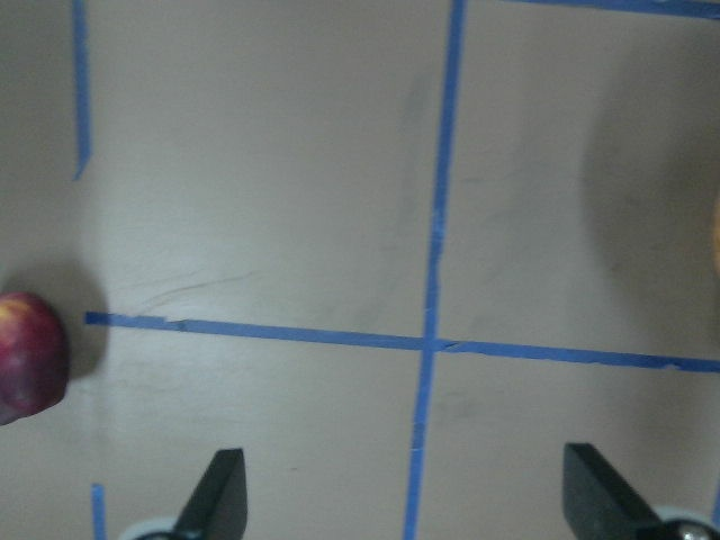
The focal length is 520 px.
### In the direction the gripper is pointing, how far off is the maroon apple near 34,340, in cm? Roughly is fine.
18

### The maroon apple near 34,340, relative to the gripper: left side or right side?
left

